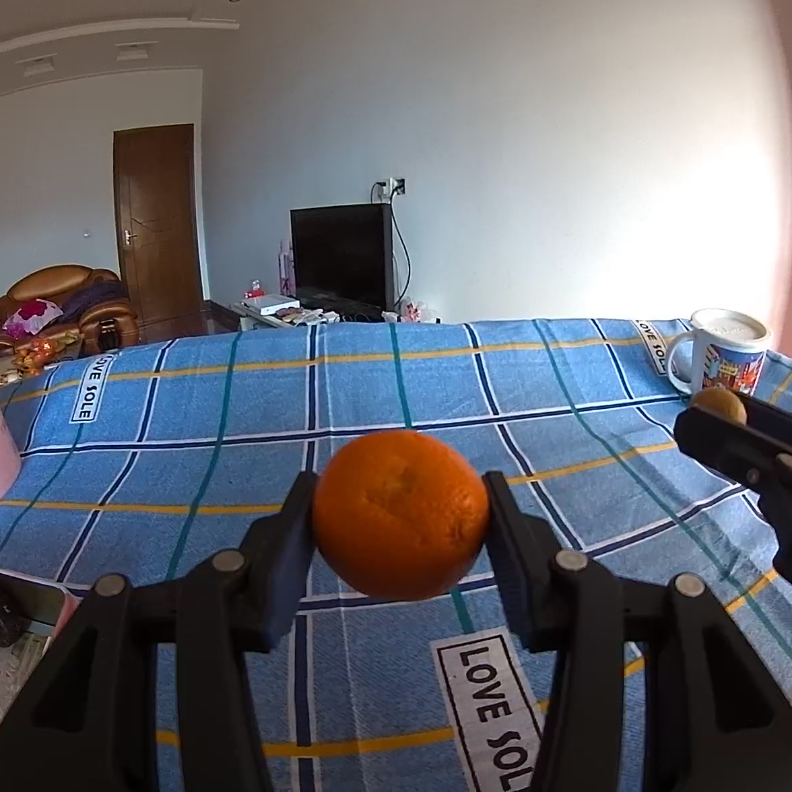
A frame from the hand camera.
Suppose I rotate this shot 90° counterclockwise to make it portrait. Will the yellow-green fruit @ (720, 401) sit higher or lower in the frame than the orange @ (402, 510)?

higher

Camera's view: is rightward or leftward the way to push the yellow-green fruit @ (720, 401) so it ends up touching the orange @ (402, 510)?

leftward

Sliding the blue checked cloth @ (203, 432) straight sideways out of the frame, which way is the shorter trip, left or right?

left

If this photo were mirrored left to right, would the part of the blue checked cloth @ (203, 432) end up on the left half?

no

